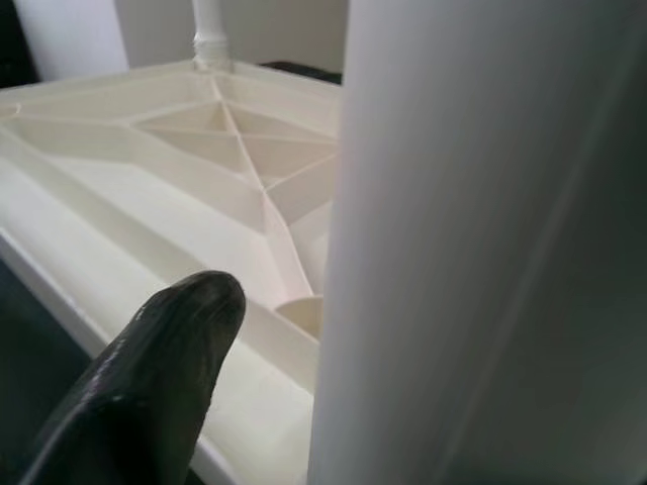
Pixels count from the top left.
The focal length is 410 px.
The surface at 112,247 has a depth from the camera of 17 centimetres.
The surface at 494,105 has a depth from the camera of 5 centimetres.
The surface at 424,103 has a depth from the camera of 5 centimetres.
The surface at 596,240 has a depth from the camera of 5 centimetres.
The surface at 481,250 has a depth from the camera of 6 centimetres.
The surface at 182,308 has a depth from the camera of 7 centimetres.
